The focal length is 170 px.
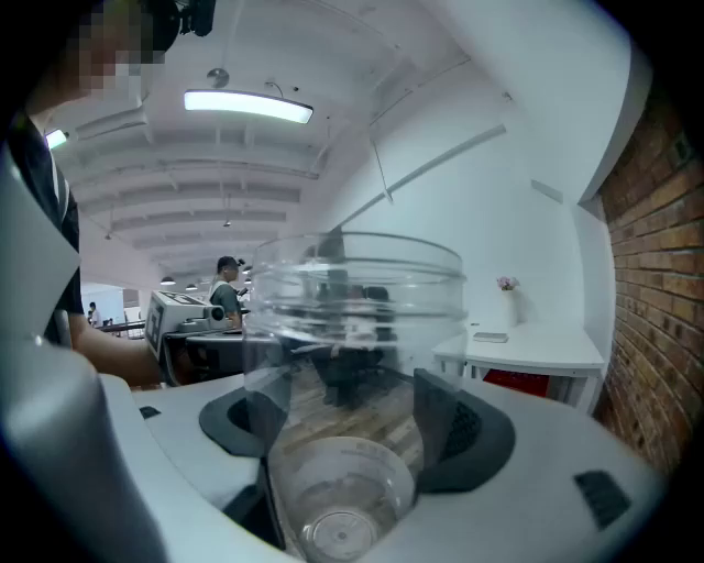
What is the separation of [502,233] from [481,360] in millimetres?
887

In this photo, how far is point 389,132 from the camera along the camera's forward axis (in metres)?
1.475

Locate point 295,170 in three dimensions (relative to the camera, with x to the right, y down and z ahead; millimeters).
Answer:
(-1017, -2010, 2551)

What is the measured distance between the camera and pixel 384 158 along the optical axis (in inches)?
62.98

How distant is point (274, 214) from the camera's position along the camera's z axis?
4.630 meters

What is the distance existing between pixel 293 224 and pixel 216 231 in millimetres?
2773

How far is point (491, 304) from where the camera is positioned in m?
1.006

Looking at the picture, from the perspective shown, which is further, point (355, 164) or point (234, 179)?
point (234, 179)

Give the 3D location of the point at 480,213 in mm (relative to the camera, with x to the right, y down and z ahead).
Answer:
(950, -518, 1004)

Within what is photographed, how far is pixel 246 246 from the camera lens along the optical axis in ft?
17.336

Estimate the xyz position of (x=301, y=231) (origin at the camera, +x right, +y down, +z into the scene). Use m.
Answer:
(-1.233, -1.273, 3.873)

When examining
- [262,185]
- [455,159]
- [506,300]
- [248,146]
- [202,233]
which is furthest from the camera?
[202,233]

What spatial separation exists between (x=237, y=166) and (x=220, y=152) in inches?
14.27

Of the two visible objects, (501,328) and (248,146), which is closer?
(501,328)

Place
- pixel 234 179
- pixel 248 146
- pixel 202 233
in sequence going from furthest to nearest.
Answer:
pixel 202 233
pixel 234 179
pixel 248 146

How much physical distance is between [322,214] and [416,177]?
1918 mm

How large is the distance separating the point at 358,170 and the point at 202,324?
2431mm

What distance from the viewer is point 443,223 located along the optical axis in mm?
1257

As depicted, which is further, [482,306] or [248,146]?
[248,146]

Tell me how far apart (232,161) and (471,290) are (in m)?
3.489

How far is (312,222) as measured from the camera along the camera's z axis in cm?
330.1

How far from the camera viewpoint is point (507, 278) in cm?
81.2

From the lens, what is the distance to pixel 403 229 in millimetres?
1615
